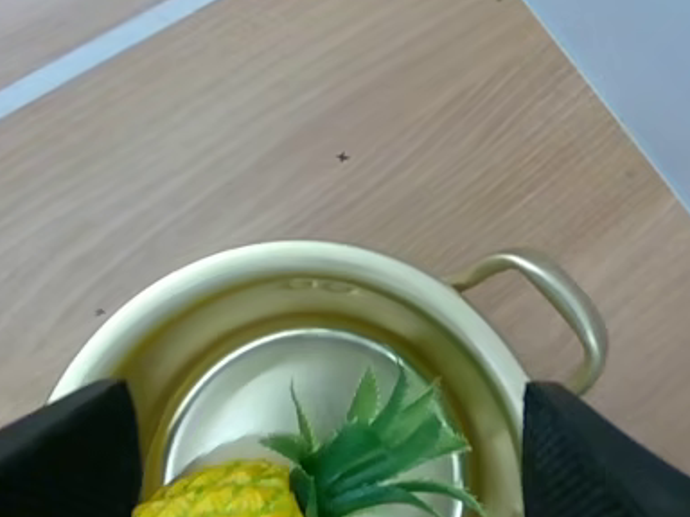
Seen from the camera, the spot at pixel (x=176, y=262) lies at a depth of 309 mm.
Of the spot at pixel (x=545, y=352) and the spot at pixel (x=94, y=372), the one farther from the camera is the spot at pixel (x=545, y=352).
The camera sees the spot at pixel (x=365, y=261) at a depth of 230 mm.
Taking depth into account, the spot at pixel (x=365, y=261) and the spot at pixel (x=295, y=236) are 86 mm apart.
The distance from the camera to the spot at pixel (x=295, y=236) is 310 mm.
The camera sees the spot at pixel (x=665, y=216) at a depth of 307 mm.
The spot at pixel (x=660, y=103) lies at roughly 317 mm from the camera.
